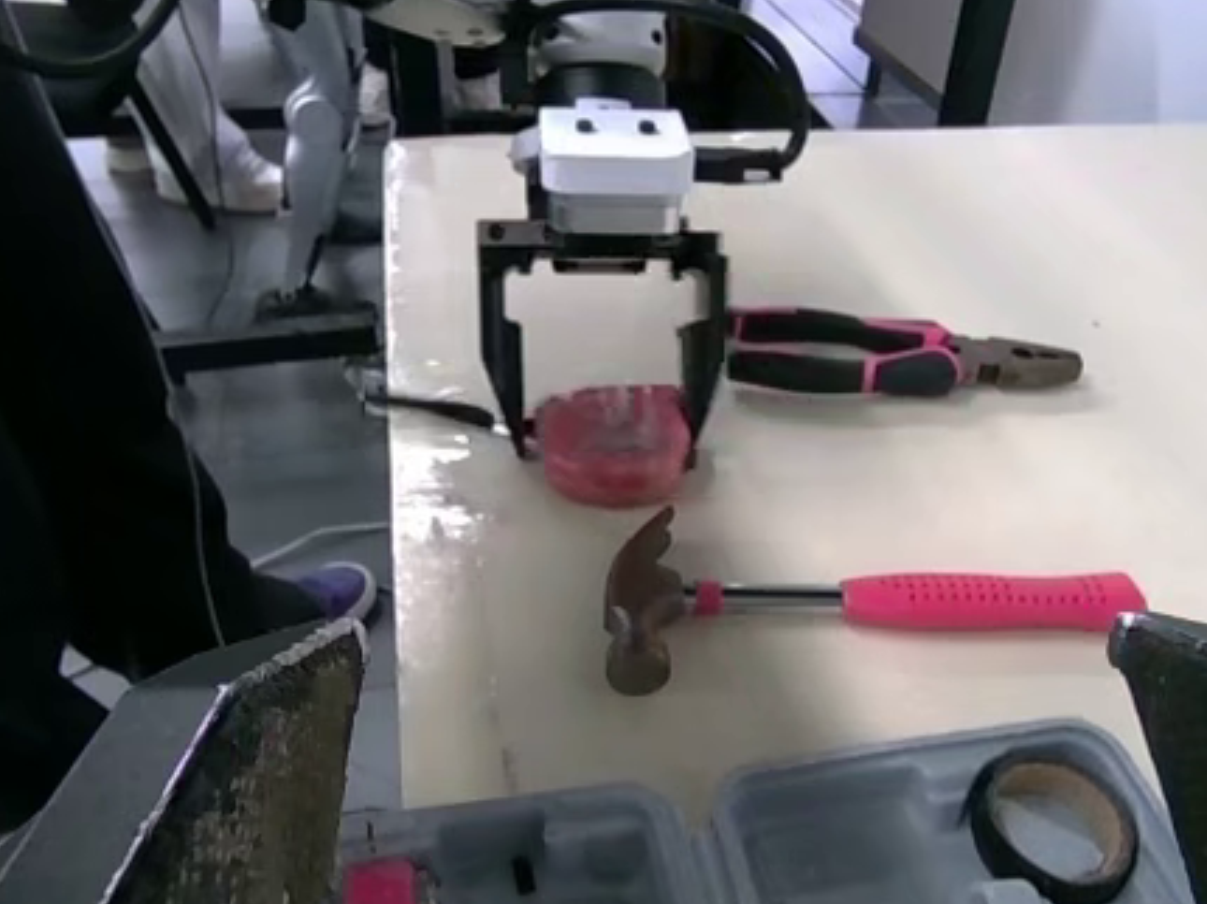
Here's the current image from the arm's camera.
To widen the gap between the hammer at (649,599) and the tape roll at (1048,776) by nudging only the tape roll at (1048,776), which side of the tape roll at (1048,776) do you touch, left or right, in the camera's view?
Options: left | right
left
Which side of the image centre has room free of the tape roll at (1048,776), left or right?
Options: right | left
left
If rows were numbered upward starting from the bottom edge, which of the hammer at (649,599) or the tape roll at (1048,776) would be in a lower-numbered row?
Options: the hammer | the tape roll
the tape roll
